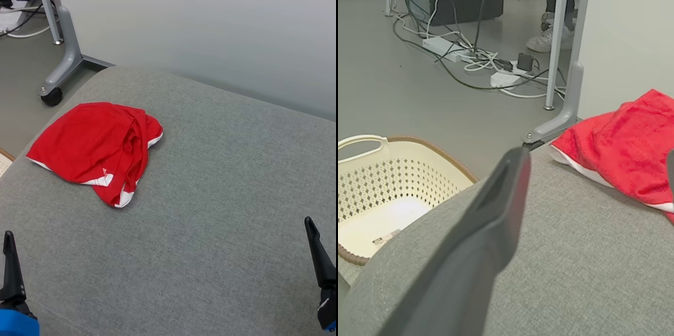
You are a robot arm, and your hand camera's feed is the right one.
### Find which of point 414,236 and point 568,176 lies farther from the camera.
point 568,176

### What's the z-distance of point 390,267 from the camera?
28.5 cm

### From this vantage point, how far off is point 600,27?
92.6 cm

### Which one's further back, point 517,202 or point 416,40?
point 416,40

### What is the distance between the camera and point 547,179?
36.9 cm

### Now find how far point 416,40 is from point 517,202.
206.9 cm

